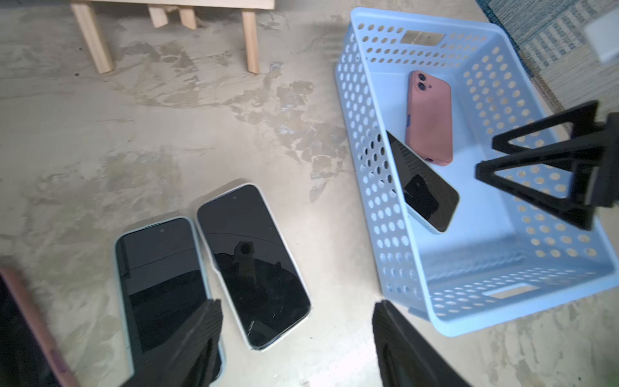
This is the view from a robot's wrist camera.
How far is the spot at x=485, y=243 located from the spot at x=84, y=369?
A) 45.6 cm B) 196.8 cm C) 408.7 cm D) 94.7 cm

A) 45.6 cm

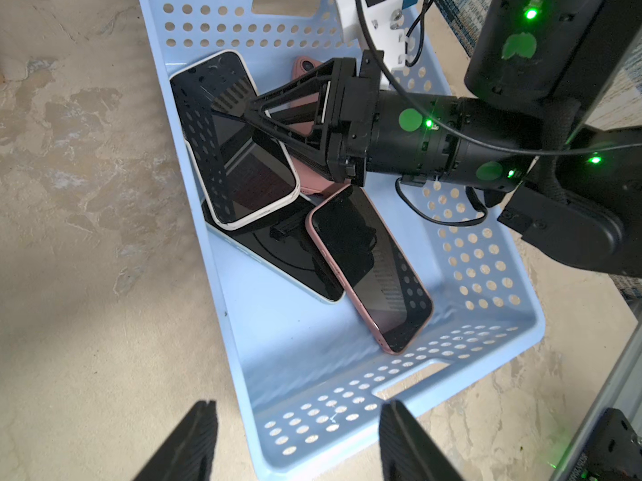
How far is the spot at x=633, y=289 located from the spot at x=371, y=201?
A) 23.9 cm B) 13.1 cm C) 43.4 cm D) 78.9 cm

C) 43.4 cm

